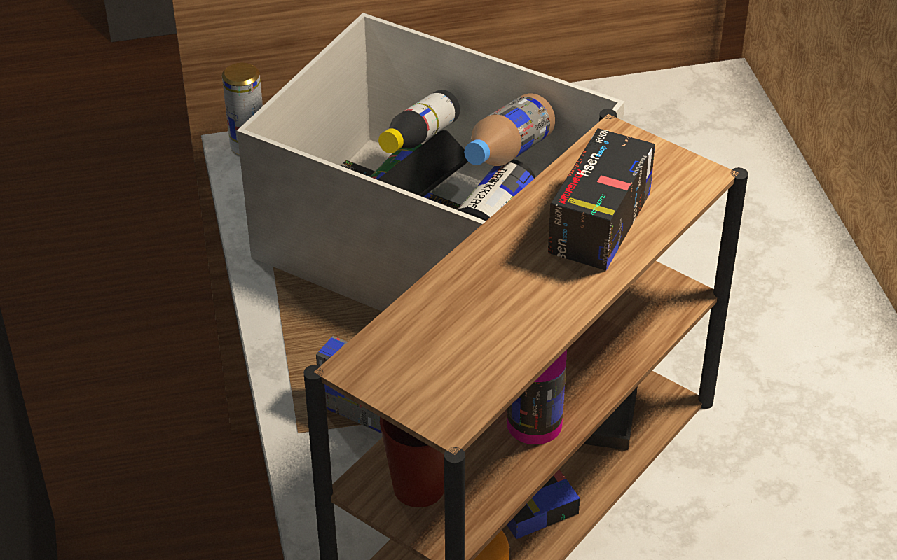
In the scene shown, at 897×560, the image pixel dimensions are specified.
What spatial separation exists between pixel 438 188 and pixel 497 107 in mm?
163

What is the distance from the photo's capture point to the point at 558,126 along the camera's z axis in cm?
230.1

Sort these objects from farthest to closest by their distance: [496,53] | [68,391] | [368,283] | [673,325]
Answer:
[68,391], [496,53], [368,283], [673,325]

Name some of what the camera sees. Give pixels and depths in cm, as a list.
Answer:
- can [240,97]: 241.4 cm

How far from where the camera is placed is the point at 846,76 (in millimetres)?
2293

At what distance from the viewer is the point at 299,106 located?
2.290 metres

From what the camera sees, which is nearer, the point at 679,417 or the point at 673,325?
the point at 673,325

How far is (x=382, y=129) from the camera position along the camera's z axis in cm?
248.5

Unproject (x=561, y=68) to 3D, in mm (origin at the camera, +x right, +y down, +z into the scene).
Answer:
(183, -342, 2780)

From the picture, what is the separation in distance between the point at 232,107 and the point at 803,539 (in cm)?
100.4

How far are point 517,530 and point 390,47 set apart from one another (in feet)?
2.461

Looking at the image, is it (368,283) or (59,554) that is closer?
(368,283)

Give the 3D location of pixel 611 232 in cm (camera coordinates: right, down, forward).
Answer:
(16.5, -4.9, 173.9)

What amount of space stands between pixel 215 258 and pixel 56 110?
1.186 meters

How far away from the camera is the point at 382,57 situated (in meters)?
2.394

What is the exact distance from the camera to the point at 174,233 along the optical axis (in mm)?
3600

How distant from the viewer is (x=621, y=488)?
6.657ft

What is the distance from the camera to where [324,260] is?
2.254m
